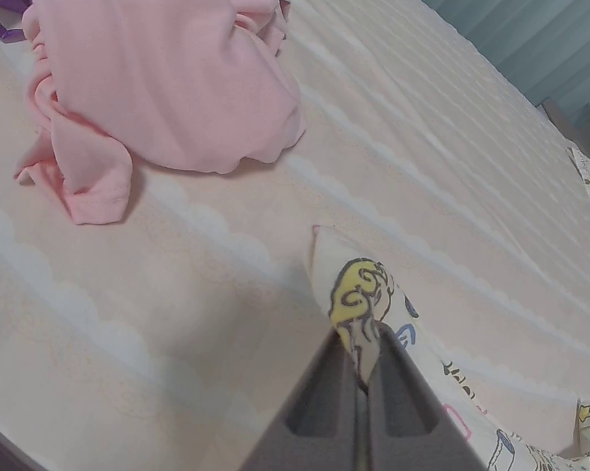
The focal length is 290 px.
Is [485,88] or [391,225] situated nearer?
[391,225]

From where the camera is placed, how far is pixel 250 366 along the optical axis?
0.148 m

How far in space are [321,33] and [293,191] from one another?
0.232m

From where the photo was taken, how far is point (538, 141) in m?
0.552

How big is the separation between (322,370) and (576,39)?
1515 mm

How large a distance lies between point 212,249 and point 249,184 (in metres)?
0.049

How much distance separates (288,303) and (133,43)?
156 millimetres

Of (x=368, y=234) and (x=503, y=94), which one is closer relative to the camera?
(x=368, y=234)

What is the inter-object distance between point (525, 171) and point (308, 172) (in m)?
0.454

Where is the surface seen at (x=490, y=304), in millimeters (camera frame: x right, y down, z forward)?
(177, 73, 234)

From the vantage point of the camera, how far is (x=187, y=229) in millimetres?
161

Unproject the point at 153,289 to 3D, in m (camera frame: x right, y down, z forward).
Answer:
(-0.071, 0.028, 0.144)

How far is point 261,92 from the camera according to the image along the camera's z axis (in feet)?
0.491

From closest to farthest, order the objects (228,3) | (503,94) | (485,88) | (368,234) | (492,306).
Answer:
(228,3)
(368,234)
(492,306)
(485,88)
(503,94)

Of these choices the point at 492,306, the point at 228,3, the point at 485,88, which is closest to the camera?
the point at 228,3

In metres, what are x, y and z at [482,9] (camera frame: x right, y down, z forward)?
(0.706, -0.870, 0.749)

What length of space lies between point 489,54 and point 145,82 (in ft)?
4.422

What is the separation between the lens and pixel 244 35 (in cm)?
14.4

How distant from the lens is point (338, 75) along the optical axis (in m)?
0.275

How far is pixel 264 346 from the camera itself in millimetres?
155

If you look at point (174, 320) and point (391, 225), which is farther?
point (391, 225)

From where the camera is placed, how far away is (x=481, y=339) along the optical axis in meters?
0.213

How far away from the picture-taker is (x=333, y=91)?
0.854ft
